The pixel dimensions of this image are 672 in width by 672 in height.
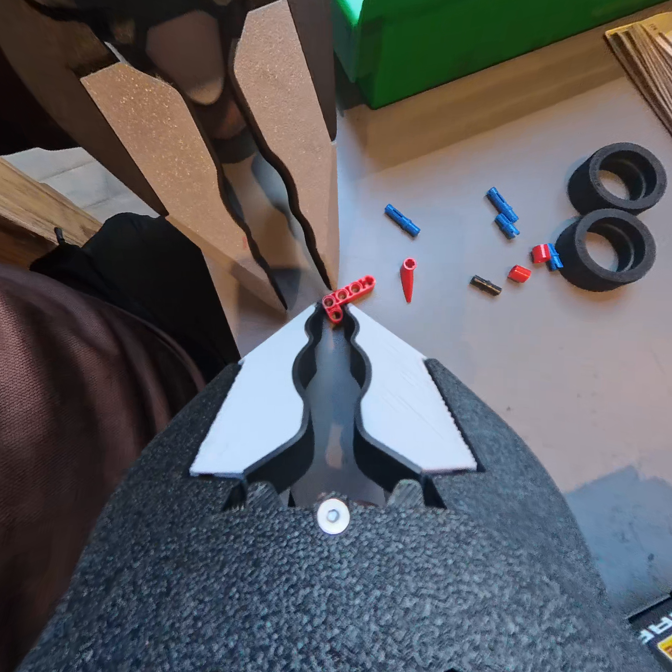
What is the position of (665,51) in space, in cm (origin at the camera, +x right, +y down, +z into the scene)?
(19.4, -16.8, 16.6)

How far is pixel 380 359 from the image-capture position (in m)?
0.097

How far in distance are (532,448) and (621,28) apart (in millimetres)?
278

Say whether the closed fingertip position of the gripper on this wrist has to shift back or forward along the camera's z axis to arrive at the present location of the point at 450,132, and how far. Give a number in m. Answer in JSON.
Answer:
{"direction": "forward", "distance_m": 0.023}

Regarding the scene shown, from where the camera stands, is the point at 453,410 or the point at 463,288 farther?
the point at 463,288

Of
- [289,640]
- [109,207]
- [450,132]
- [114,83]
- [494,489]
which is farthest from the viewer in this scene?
[109,207]

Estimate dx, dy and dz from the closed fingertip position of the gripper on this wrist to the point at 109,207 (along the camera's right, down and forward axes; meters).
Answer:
(-0.742, -0.406, 0.770)

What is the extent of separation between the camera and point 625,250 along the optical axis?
0.155m

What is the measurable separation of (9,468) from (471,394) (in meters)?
0.177

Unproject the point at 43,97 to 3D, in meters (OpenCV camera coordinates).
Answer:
(-0.087, -0.070, 0.083)

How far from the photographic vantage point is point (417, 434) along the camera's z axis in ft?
0.235

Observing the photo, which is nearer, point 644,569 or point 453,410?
point 453,410

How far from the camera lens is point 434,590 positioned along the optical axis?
4.3 cm

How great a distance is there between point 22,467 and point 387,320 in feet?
0.569

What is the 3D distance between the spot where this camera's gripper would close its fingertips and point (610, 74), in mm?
239

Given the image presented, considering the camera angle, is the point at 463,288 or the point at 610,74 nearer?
the point at 463,288

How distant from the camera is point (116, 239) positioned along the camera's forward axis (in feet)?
0.928

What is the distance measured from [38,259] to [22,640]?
0.285 metres

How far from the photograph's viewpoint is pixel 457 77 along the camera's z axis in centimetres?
18.1

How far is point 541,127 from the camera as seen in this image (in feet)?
0.577

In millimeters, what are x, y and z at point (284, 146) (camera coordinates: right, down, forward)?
(-19, -71, 105)

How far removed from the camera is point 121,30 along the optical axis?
3.24 inches

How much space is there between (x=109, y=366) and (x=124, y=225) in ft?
0.650

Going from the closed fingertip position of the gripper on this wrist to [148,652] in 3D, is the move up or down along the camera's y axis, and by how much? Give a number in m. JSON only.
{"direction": "down", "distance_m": 0.056}

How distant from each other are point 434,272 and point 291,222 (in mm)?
87

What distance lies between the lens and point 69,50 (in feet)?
0.265

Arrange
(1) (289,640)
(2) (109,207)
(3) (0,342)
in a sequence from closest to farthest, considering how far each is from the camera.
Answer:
(1) (289,640) → (3) (0,342) → (2) (109,207)
